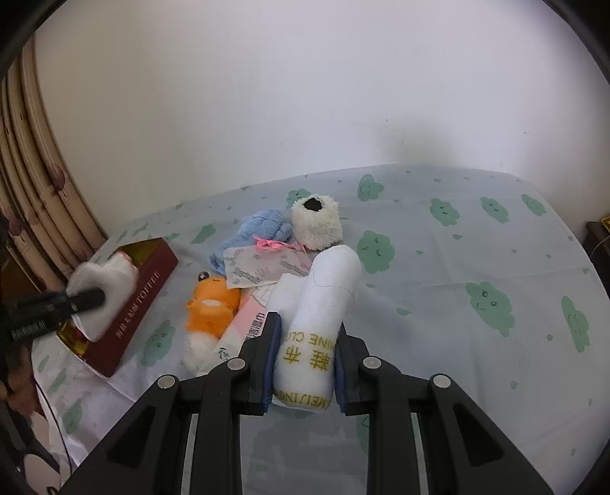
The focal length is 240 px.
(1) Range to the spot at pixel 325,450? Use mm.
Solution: approximately 125 millimetres
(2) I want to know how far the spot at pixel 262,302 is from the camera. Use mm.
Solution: approximately 210 millimetres
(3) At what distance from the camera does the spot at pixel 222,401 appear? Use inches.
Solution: approximately 2.3 inches
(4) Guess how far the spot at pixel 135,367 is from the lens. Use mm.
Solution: approximately 210 millimetres
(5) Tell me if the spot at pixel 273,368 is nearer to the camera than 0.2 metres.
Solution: yep
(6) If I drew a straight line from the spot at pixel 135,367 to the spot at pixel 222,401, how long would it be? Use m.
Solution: approximately 0.250 metres
